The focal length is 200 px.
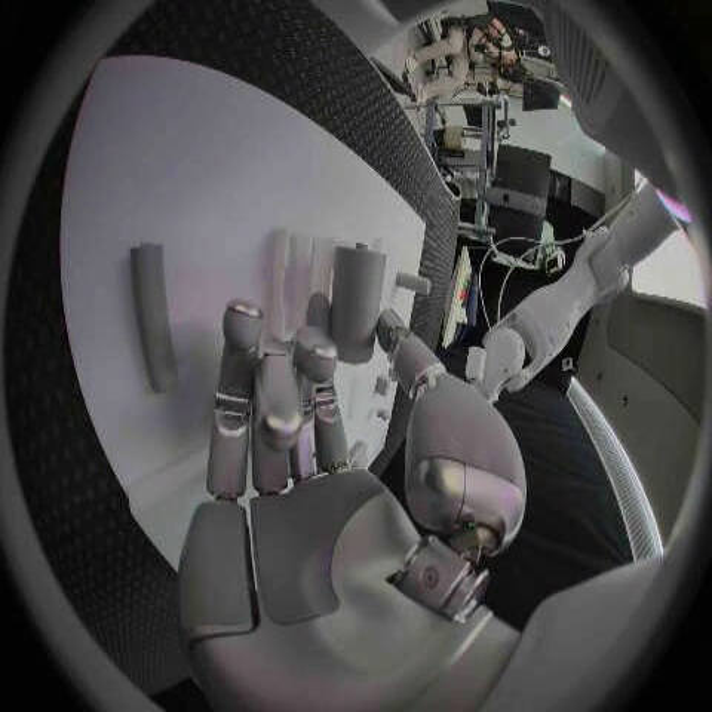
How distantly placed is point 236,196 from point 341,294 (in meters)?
0.08

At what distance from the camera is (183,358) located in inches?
3.15

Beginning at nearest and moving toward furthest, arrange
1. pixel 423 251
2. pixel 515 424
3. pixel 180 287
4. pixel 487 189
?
pixel 180 287 < pixel 423 251 < pixel 487 189 < pixel 515 424

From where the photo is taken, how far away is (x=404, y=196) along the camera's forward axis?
22.4 centimetres

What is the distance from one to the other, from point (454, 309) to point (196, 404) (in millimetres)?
1426

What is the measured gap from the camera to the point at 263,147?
0.268 feet

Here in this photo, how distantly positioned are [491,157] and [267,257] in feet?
4.34

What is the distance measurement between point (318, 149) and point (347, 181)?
36 millimetres

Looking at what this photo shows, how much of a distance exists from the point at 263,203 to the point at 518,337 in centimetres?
40.1

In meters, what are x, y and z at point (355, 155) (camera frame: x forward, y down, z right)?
(0.135, -0.134, 0.004)

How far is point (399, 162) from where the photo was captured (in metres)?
0.20

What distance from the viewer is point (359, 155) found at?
14.5 centimetres

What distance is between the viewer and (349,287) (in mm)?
120

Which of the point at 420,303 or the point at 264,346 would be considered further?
the point at 420,303

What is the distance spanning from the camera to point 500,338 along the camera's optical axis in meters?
0.30

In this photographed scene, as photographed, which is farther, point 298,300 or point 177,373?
point 298,300

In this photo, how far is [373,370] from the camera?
25.8 cm

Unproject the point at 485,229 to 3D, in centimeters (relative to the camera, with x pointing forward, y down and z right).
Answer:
(81.1, -51.6, 69.4)

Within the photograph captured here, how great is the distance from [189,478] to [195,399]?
0.152ft

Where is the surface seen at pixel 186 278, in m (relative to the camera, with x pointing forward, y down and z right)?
(0.073, -0.029, -0.078)

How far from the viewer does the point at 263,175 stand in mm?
88

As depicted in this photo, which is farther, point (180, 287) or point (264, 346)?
point (264, 346)

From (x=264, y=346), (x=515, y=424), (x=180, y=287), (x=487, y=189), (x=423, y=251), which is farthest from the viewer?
(x=515, y=424)
